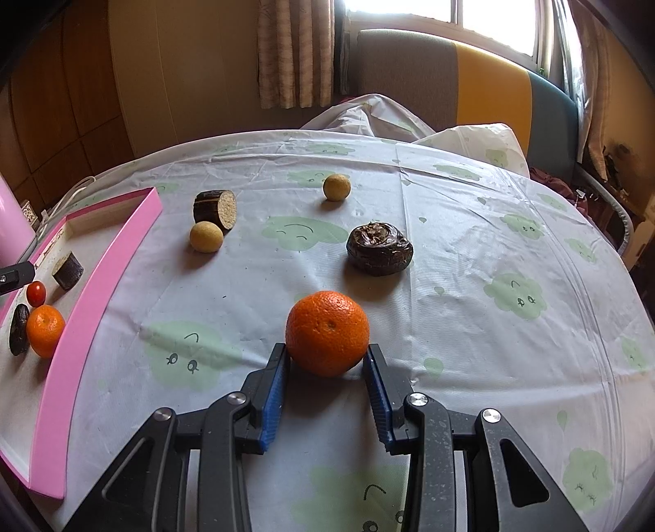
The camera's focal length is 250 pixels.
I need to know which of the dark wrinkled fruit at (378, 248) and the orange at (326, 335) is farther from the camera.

Looks like the dark wrinkled fruit.

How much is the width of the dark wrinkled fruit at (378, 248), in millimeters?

I'd say 41 millimeters.

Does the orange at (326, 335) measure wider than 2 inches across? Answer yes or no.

No.

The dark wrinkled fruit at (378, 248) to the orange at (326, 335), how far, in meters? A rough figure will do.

About 0.07 meters, straight-line.

